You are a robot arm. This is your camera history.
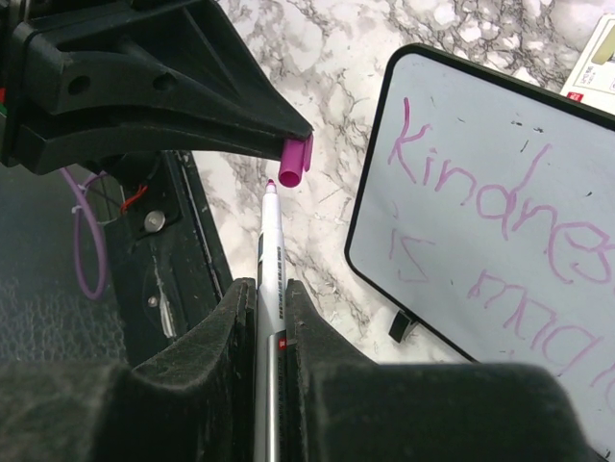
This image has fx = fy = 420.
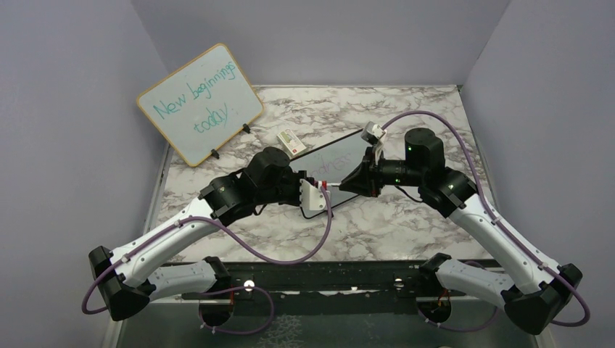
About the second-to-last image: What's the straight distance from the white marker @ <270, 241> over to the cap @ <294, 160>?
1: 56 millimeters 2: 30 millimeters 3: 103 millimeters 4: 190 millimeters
1
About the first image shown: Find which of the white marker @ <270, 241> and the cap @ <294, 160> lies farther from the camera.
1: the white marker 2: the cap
2
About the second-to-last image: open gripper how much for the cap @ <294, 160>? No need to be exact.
15 millimeters.
